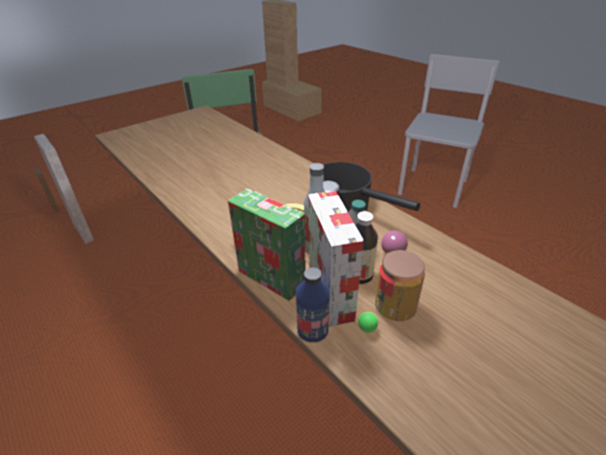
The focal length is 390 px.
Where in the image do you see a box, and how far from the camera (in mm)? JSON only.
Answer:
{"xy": [269, 242], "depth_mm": 790}

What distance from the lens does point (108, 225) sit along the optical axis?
256.5 centimetres

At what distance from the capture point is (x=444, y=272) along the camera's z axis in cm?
91.8

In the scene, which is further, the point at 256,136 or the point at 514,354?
the point at 256,136

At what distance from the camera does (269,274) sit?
2.789 ft

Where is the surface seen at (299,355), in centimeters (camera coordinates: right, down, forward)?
(-1.5, 57.0, 175.2)

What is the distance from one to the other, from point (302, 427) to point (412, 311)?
0.95 metres

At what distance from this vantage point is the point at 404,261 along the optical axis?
767 mm

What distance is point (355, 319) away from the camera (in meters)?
0.80

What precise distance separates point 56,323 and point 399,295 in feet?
6.04

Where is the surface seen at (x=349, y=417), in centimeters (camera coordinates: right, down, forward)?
(18.1, 73.5, 152.7)

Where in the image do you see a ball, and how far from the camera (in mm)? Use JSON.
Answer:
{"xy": [367, 322], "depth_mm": 760}

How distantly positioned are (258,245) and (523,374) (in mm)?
549

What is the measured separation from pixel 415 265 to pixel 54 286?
208.1 cm

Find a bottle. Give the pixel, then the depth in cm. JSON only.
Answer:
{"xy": [312, 307], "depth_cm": 70.6}

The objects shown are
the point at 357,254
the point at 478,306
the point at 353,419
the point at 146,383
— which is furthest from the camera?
the point at 146,383

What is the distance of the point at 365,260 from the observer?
848mm

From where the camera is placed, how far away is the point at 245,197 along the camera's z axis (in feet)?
2.69

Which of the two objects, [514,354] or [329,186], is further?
[329,186]

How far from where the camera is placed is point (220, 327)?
6.185 ft
